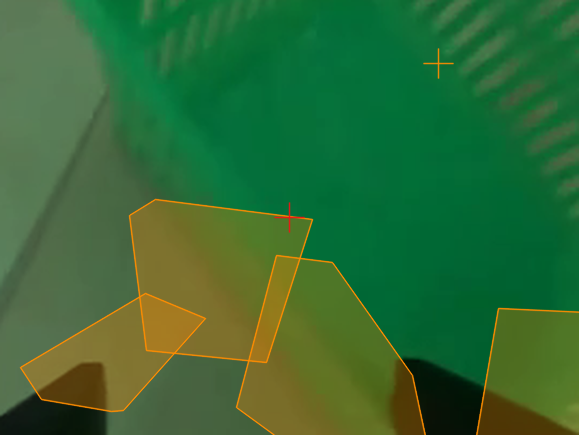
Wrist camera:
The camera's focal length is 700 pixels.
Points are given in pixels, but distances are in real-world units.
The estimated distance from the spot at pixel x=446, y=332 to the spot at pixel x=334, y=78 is 7.9cm.
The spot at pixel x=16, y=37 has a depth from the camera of 17.4cm.
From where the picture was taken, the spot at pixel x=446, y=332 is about 20.2cm away.
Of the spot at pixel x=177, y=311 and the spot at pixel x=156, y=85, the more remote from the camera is the spot at pixel x=177, y=311.
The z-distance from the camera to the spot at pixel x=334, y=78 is 20.8cm.
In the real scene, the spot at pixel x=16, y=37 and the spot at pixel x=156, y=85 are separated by 7.3cm, point to point.
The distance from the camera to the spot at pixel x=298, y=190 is 19.4cm.
